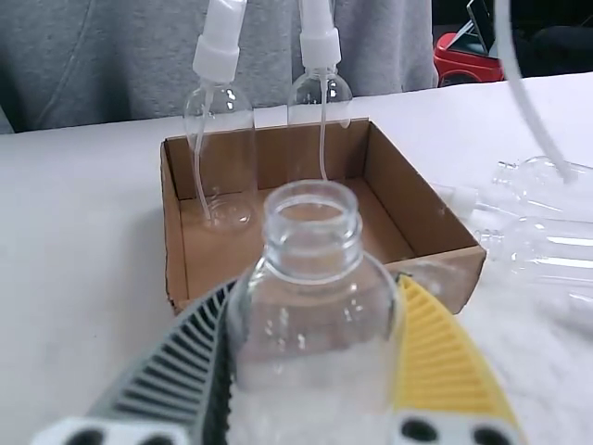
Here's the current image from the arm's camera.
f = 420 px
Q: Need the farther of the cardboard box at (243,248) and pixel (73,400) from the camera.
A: cardboard box at (243,248)
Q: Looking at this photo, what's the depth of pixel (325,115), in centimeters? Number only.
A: 26.7
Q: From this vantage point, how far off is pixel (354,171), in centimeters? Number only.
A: 33.7
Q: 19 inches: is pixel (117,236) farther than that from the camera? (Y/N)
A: N
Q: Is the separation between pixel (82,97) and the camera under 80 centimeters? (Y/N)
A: Y
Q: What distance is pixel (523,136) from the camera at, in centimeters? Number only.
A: 41.6
